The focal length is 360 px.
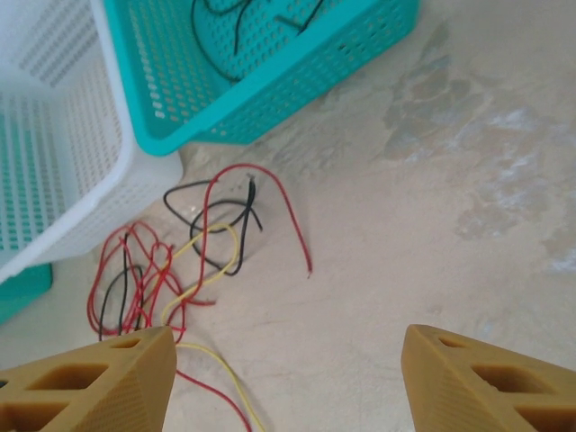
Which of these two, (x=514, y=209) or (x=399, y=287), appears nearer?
(x=514, y=209)

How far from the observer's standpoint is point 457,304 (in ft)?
0.81

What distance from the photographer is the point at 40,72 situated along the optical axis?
20.40 inches

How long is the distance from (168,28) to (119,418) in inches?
15.82

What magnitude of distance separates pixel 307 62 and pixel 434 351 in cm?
21.8

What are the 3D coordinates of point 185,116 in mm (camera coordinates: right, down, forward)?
(-91, -88, 322)

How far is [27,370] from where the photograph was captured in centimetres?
6.9

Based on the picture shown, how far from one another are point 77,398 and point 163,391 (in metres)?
0.03

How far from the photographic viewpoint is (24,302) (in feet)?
1.60

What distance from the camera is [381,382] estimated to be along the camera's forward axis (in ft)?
0.87

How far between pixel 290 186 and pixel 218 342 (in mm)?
165

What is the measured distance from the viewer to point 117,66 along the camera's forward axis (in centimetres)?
31.1

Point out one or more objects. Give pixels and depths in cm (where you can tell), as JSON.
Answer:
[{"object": "separate thin black cable", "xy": [237, 31]}, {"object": "turquoise perforated plastic basket", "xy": [270, 82], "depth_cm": 22.5}, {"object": "white perforated plastic basket", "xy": [54, 135], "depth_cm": 51.6}, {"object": "beige mottled worktop", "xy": [432, 179], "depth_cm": 26.8}]

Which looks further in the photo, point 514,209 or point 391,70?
point 391,70

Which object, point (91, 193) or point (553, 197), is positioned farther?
point (91, 193)

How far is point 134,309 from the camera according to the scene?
399mm

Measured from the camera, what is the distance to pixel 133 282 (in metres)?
0.41

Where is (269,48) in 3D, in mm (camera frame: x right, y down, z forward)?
(-17, -169, 359)
